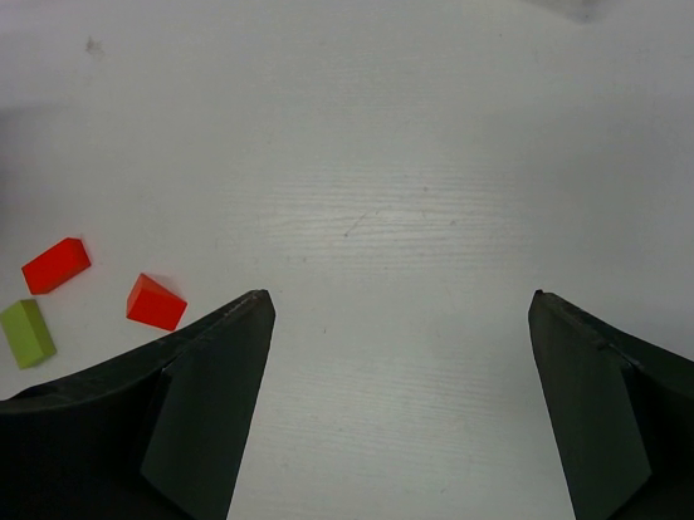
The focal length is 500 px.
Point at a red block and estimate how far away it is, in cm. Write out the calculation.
Position in the image: (66, 259)
Opposite edges: (28, 283), (83, 248)
Span in the image = sqrt((83 - 28)**2 + (283 - 248)**2) = 65 px
Actual span ~ 5.1 cm
Distance = focal length * actual span / span in the image = 500 * 5.1 / 65 = 39.2 cm
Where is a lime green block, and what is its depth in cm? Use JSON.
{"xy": [27, 332], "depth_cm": 38.5}
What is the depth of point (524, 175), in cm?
32.3
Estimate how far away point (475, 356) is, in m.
0.322
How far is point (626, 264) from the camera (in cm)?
30.6
